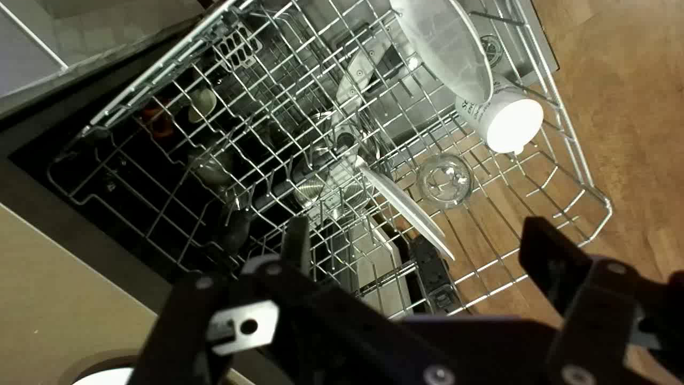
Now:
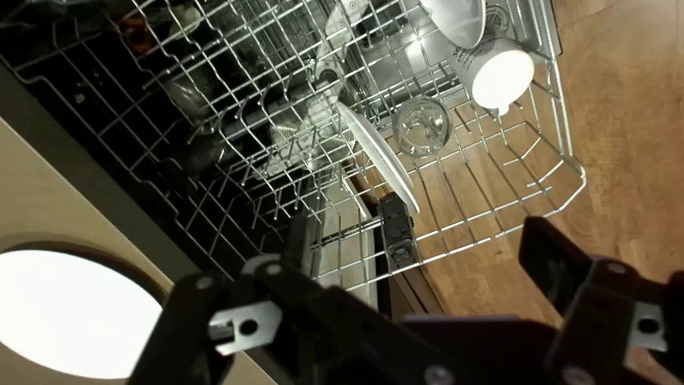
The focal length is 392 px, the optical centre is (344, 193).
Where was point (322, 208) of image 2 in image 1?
[355, 260]
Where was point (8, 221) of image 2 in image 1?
[89, 344]
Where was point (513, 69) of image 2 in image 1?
[524, 116]
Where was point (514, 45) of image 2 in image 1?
[520, 93]
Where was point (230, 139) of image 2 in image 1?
[261, 211]
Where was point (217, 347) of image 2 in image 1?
on the gripper
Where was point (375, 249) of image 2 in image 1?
[414, 295]
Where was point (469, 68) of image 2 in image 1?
[481, 119]
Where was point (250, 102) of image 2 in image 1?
[276, 174]
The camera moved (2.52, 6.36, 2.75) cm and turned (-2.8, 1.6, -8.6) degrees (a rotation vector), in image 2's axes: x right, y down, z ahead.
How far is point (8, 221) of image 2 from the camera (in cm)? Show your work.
In image 1: (89, 344)
Lens distortion: small
With the camera's turn undone = (89, 344) rotated by (2.8, -1.6, 8.6) degrees = (59, 285)
Disparity in y = 285 - 221 = 64 px
Pixels from centre = 285 - 193 = 92 px
Depth = (focal length * move down - pixels from centre * move ahead) / disparity = (392 * 6.36 - 92 * 2.75) / 64 = (2493.12 - 253) / 64 = 2240.12 / 64 = 35.0 cm
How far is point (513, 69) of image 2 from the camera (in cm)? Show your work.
In image 1: (524, 116)
Lens distortion: small
With the camera's turn undone = (524, 116) rotated by (2.8, -1.6, 8.6) degrees = (523, 124)
Disparity in y = 124 - 69 = 55 px
Pixels from centre = 124 - 193 = -69 px
Depth = (focal length * move down - pixels from centre * move ahead) / disparity = (392 * 6.36 - (-69) * 2.75) / 55 = (2493.12 - (-189.75)) / 55 = 2682.87 / 55 = 48.8 cm
